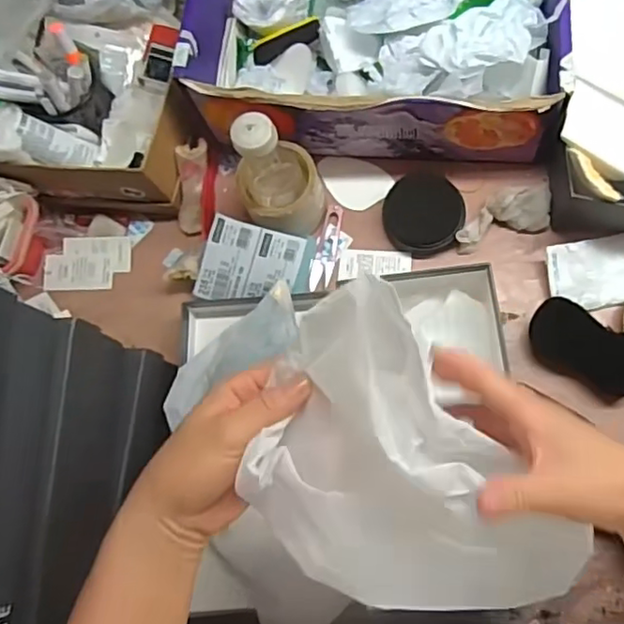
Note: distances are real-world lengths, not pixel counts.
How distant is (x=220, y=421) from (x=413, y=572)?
0.541ft

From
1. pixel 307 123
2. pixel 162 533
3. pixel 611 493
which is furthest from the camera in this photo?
pixel 307 123

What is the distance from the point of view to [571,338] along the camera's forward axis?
61.2cm

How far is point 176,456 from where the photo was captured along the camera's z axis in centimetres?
36.9

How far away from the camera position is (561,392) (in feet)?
2.060

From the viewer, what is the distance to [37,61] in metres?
0.723

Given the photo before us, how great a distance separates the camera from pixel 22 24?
2.146ft

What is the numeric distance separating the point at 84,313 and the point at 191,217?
163 mm

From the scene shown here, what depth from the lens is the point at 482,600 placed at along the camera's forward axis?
16.88 inches

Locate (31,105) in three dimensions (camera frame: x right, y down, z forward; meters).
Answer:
(-0.296, -0.229, 0.700)

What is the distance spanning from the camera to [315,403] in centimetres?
37.6

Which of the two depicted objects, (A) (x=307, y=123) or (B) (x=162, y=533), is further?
(A) (x=307, y=123)

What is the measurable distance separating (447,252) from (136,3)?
1.540 feet

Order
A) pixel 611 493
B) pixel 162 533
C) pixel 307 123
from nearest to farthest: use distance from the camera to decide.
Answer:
pixel 611 493, pixel 162 533, pixel 307 123

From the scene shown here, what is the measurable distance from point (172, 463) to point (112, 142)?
1.546ft

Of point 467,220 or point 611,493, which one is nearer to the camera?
point 611,493

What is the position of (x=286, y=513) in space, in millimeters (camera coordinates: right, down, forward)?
(-10, 120, 388)

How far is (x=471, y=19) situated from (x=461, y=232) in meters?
0.222

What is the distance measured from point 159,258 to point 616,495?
0.577 metres

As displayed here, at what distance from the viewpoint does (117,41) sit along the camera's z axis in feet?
2.430

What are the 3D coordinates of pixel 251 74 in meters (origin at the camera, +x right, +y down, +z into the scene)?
(-0.065, -0.282, 0.711)

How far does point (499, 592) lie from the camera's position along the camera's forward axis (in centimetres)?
42.9
